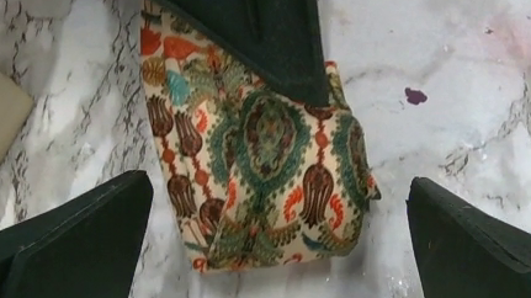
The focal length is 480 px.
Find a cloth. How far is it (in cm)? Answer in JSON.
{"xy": [270, 180], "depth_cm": 16.0}
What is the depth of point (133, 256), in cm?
13.8
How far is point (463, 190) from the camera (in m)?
0.19
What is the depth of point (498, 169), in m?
0.19
